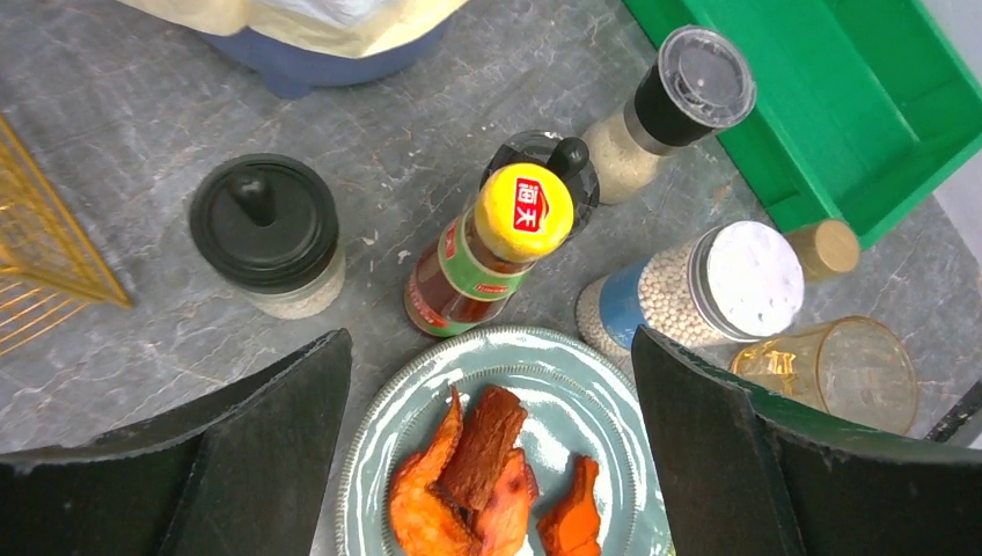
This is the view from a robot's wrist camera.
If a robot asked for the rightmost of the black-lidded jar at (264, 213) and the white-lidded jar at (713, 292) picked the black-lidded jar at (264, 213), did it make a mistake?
yes
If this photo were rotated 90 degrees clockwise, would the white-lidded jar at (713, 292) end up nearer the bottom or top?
bottom
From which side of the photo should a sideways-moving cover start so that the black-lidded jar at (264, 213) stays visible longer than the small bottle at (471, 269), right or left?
right
